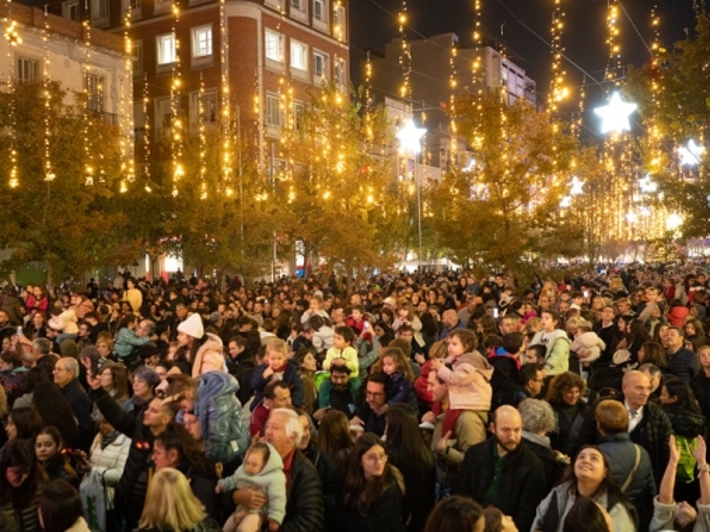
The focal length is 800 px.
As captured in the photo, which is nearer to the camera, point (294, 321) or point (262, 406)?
point (262, 406)

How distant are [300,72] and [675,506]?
3930 centimetres

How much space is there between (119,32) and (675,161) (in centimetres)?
2727

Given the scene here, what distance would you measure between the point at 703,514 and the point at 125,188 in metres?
25.6

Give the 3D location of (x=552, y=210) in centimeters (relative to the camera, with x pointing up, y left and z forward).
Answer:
(153, -545, 2260)

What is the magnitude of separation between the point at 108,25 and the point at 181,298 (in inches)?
1143

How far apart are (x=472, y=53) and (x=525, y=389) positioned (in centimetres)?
6969

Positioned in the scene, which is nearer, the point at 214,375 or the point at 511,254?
the point at 214,375

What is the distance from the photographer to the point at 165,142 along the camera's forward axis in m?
31.9

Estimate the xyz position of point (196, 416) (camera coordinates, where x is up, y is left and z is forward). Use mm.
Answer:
(-1062, 1117, 5623)

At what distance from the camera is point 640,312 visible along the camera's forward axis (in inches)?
498

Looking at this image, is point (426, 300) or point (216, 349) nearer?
point (216, 349)

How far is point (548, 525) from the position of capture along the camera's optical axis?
4.44 metres

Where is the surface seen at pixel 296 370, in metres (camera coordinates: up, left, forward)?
(-0.98, 0.55, 7.50)

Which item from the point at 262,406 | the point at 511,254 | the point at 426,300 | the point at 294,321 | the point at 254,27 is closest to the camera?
the point at 262,406

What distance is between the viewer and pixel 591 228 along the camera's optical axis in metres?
44.6

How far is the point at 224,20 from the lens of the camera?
124 ft

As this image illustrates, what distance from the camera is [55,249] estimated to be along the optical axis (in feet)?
69.8

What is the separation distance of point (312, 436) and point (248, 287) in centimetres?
2277

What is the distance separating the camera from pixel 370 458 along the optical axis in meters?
4.89

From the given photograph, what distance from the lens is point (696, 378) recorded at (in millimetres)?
7551

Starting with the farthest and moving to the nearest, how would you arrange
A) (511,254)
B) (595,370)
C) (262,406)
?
1. (511,254)
2. (595,370)
3. (262,406)

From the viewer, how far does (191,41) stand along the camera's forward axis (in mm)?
39921
